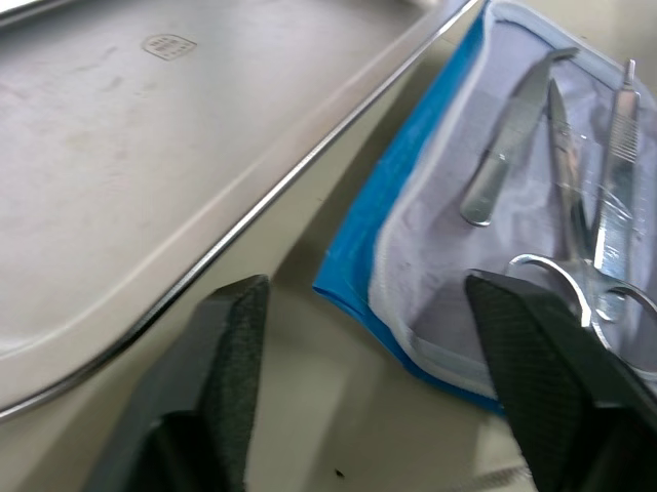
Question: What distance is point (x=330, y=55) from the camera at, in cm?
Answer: around 17.3 cm

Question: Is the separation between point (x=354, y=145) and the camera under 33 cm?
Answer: yes

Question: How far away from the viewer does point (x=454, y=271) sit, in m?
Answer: around 0.109 m

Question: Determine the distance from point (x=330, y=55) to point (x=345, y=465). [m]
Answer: around 0.156 m

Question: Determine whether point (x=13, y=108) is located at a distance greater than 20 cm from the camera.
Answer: no

